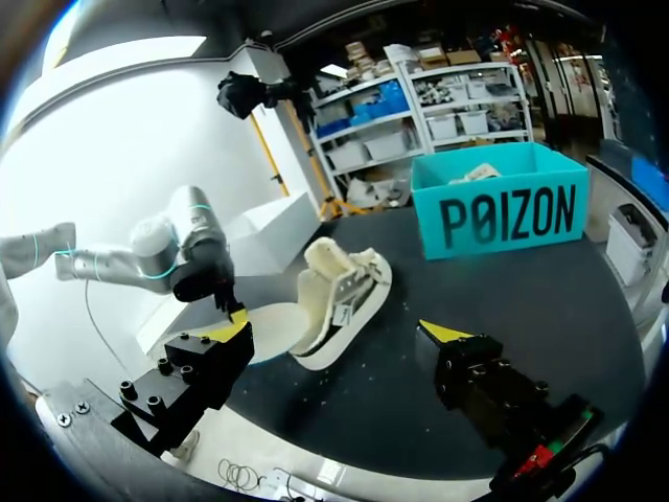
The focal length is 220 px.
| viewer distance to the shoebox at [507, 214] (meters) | 0.31 |
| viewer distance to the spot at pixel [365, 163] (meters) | 2.33 |
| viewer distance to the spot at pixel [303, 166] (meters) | 2.41 |
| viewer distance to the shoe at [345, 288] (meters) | 0.34 |
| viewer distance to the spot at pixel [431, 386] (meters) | 0.22 |
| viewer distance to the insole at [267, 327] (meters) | 0.31 |
